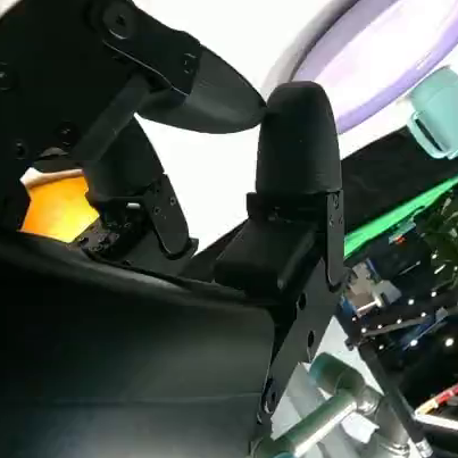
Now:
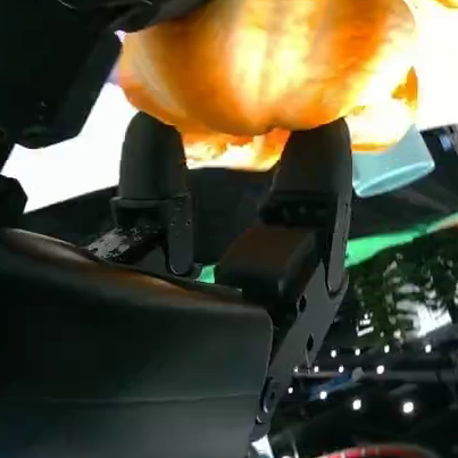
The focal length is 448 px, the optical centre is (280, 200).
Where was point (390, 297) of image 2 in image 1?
[454, 231]
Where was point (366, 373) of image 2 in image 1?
[449, 311]
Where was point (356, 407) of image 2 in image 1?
[449, 344]
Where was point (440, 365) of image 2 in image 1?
out of view
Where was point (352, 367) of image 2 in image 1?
[434, 309]
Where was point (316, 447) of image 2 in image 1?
[422, 391]
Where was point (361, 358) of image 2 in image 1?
[441, 298]
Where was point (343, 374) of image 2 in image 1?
[427, 318]
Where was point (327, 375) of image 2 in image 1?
[412, 323]
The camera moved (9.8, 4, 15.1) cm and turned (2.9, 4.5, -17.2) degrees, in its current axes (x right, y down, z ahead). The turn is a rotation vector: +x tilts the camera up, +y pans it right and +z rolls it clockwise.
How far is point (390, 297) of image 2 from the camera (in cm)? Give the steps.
Match in image 1: (454, 231)
Lens distortion: small
With the camera's turn undone = (454, 231) rotated by (-2.9, -4.5, 17.2) degrees = (396, 297)
Shift in x = 396 − 390 = 6 px, too small to triangulate
Depth by eye ≈ 395.9 cm
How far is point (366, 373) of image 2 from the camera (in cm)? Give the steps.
Match in image 1: (449, 311)
Lens distortion: small
With the camera's turn undone = (449, 311) rotated by (-2.9, -4.5, 17.2) degrees = (370, 372)
Shift in x = 370 − 366 = 4 px, too small to triangulate
Depth by eye ≈ 450.8 cm
